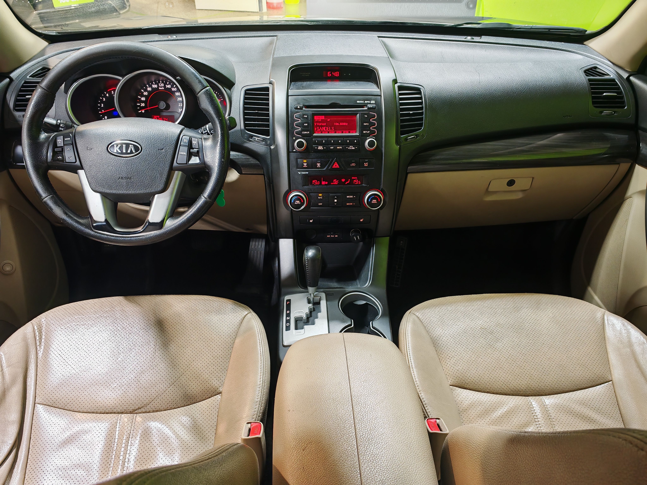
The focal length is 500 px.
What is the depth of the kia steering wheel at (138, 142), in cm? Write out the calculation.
Edges: (22, 145), (229, 145)
Real span ≈ 40.5 cm
Span in pixels = 229 - 22 = 207 px
Depth = focal length × real span / span in pixels = 500 × 40.5 / 207 = 97.8 cm
